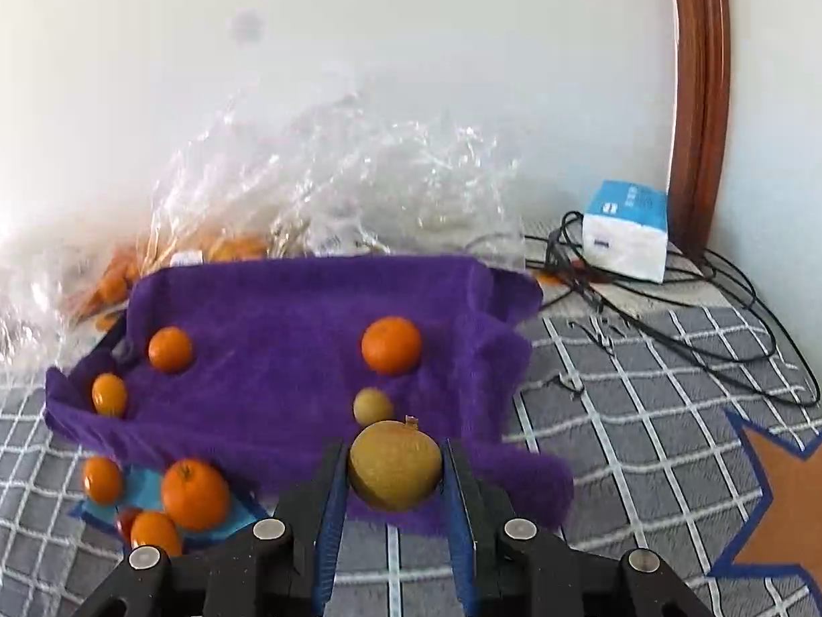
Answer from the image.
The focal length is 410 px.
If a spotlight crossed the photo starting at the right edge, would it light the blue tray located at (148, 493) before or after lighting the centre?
After.

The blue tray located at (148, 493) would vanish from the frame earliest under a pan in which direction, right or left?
Right.

